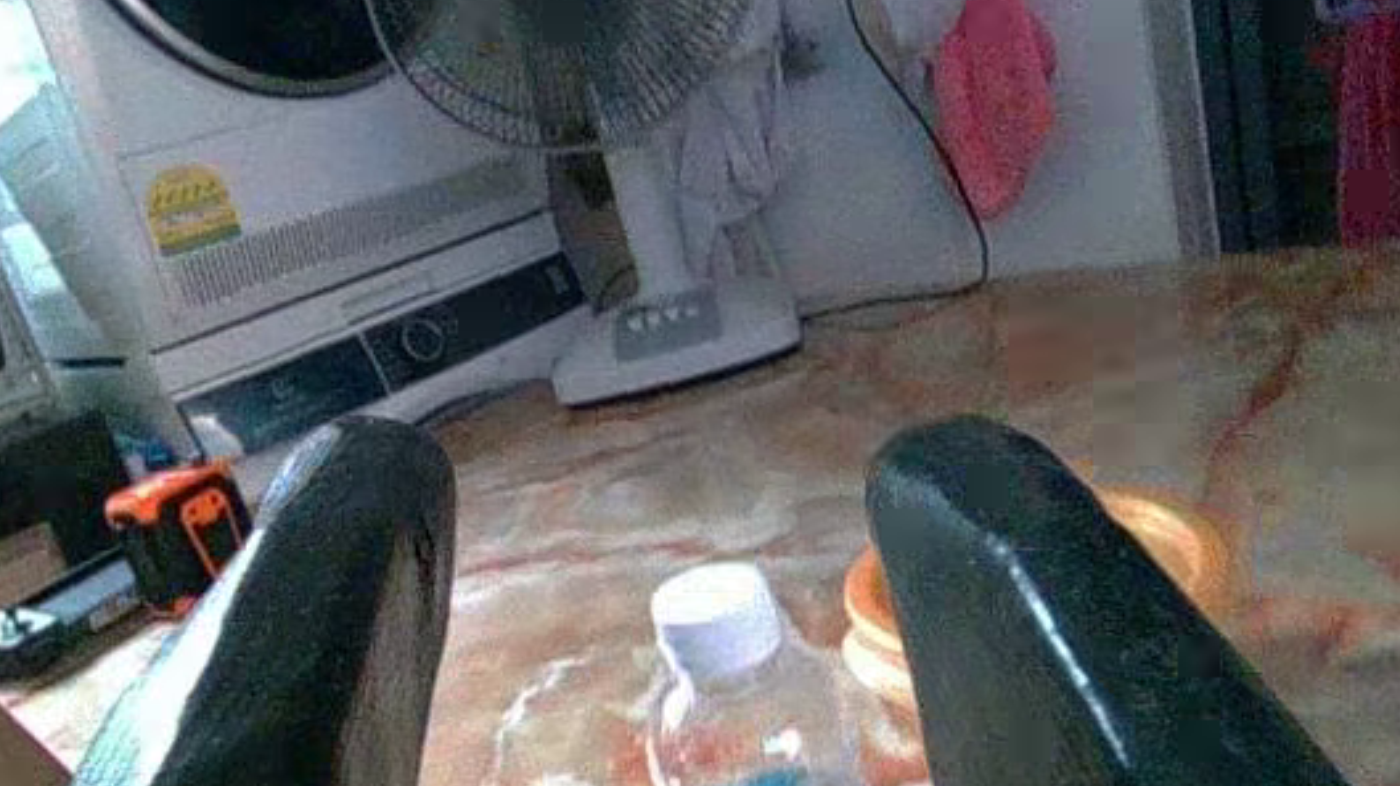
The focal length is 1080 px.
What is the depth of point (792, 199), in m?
1.20
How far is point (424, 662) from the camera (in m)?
0.09
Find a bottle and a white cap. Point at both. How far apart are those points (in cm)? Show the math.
Bottle: pixel (758, 779), depth ≈ 26.1 cm
White cap: pixel (718, 610), depth ≈ 26.1 cm
Difference across the image ≈ 4.3 cm
Depth difference = 26.1 - 26.1 = 0.0 cm
Distance = √(difference across the image² + depth difference²) = √(4.3² + 0.0²) = 4.3 cm
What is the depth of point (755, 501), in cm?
64.7
